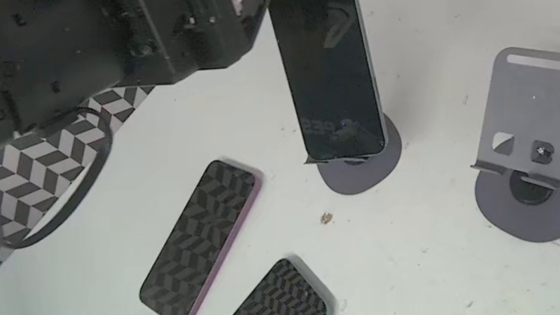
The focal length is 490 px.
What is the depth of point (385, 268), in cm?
41.0
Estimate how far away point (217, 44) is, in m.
0.22
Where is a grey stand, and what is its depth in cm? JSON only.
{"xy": [350, 177], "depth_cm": 46.5}
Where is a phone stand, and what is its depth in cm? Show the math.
Position in the image: (534, 177)
Opposite edges: (525, 240), (549, 52)
Size in the image = sqrt((549 - 525)**2 + (240 - 52)**2) = 190 px
Actual size ~ 13.9 cm
Depth = focal length * actual size / size in the image = 490 * 13.9 / 190 = 35.8 cm
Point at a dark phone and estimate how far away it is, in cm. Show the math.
Position in the image: (314, 12)
Opposite edges: (286, 73), (368, 54)
Size in the image = sqrt((368 - 286)**2 + (73 - 54)**2) = 84 px
Actual size ~ 6.8 cm
Depth = focal length * actual size / size in the image = 490 * 6.8 / 84 = 39.7 cm
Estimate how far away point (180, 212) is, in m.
0.51
